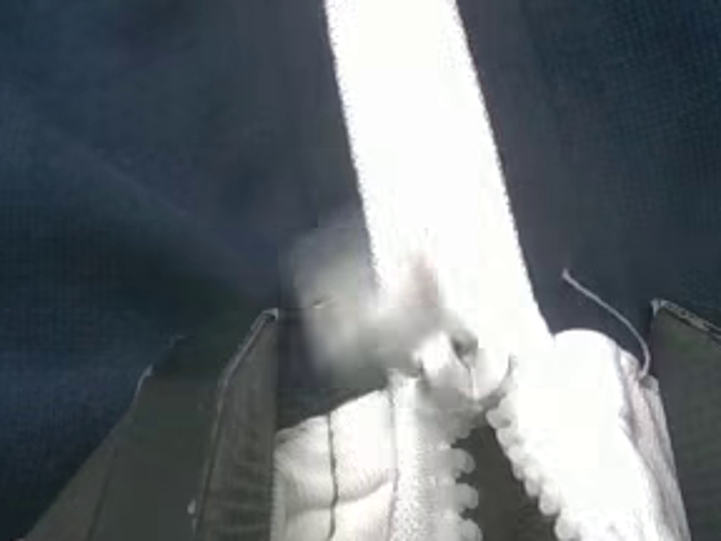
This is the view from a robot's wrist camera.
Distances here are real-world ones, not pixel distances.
the point at (x=617, y=159) → the point at (x=204, y=439) length: 6 centimeters
proximity winner the point at (x=204, y=439) vs the point at (x=674, y=123): the point at (x=204, y=439)
distance from camera to the point at (x=26, y=196): 10 centimeters
lens-to-point at (x=389, y=514) distance: 9 centimeters
d(the point at (x=674, y=123), the point at (x=509, y=361)): 3 centimeters
depth at the point at (x=617, y=159): 11 centimeters
the point at (x=309, y=354) depth estimate: 10 centimeters
the point at (x=509, y=361) z-depth: 10 centimeters
